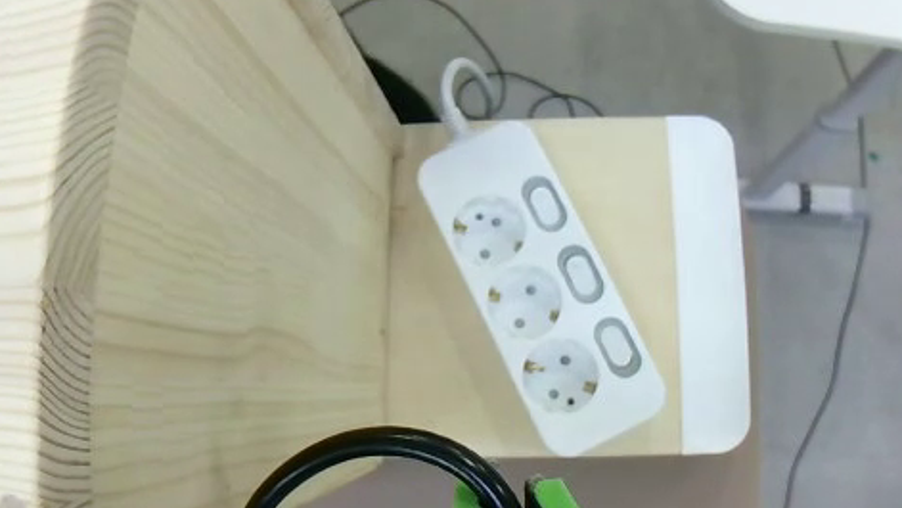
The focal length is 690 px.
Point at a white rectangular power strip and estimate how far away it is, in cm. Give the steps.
Location: (583, 370)
Edge pixels: (465, 136), (615, 436)
Size in pixels = sqrt((615 - 465)**2 + (436 - 136)**2) = 335 px
Physical size ~ 17.3 cm
Distance from the camera = focal length * physical size / size in pixels = 690 * 17.3 / 335 = 35.6 cm
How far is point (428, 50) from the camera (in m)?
1.356
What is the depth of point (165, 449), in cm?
15.1
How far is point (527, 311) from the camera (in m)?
0.347
